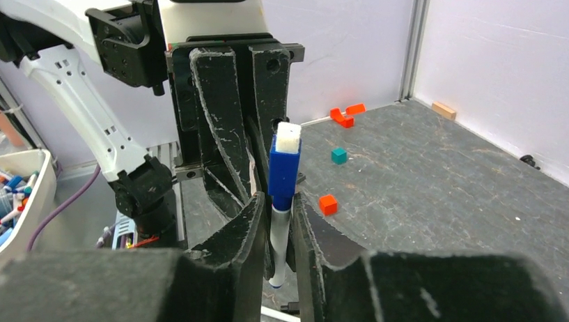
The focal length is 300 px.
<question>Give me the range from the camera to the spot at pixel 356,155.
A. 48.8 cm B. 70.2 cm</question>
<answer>B</answer>
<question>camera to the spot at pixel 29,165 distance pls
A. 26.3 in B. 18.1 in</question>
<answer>A</answer>
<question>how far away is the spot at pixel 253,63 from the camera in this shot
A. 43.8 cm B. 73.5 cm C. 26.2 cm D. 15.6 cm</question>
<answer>D</answer>
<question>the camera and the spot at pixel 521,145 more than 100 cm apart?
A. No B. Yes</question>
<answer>A</answer>
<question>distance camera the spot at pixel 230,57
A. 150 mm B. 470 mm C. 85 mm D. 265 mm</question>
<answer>A</answer>
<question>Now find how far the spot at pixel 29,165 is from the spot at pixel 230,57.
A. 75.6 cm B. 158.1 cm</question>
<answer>A</answer>
